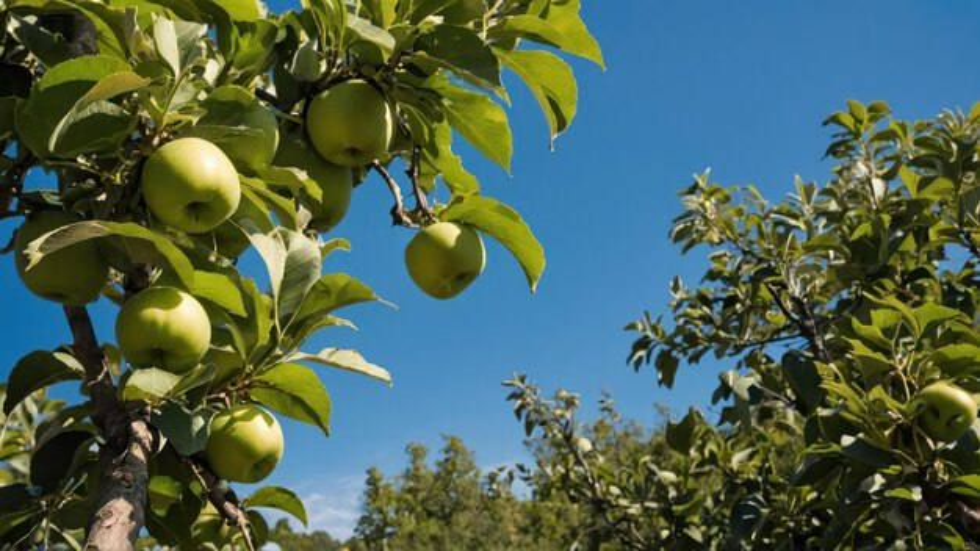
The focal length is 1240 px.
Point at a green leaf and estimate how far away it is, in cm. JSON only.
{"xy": [122, 240], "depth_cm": 88.0}
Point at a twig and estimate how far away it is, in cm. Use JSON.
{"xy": [417, 185], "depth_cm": 108.3}
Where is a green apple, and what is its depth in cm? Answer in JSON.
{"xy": [190, 185], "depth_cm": 86.3}
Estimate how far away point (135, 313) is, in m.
0.920
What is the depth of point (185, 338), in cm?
92.6
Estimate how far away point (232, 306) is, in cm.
97.4
